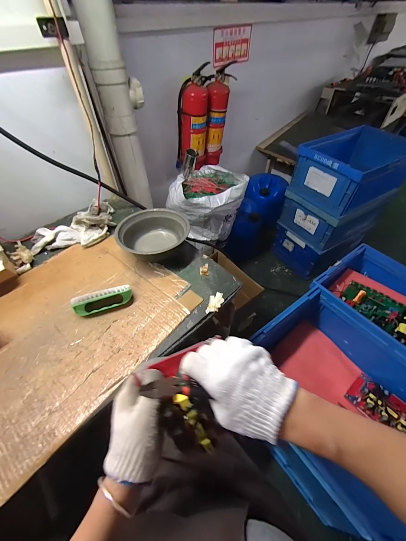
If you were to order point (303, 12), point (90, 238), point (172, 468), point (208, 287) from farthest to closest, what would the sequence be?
point (303, 12), point (90, 238), point (208, 287), point (172, 468)

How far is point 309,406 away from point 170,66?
4.587 ft

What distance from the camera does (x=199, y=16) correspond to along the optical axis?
101.5cm

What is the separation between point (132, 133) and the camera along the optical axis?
2.790 feet

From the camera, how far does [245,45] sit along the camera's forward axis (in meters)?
1.221

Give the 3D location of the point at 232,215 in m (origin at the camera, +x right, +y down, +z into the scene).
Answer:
(0.140, -0.261, 1.081)

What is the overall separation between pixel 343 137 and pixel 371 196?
36.8 cm

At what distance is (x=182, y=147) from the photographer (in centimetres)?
124.7

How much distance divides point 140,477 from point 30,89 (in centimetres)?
84.7

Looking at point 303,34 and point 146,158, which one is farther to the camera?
point 303,34

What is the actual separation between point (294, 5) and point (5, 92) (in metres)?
1.677

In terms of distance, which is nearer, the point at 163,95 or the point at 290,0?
the point at 163,95

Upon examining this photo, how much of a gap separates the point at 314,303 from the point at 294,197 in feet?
2.417

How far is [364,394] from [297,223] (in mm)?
937

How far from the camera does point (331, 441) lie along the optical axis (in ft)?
0.746

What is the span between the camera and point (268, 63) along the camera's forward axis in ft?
4.753

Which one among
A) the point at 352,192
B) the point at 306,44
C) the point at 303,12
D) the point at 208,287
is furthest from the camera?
the point at 306,44

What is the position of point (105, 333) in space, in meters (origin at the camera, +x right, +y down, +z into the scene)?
(-0.203, 0.131, 0.477)

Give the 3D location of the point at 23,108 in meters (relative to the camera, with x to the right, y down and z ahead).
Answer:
(-0.450, -0.407, 0.576)

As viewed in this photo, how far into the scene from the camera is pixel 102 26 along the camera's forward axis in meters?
0.630

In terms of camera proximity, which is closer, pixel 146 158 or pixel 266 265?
pixel 146 158

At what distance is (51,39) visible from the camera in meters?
0.505

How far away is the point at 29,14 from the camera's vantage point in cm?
49.3
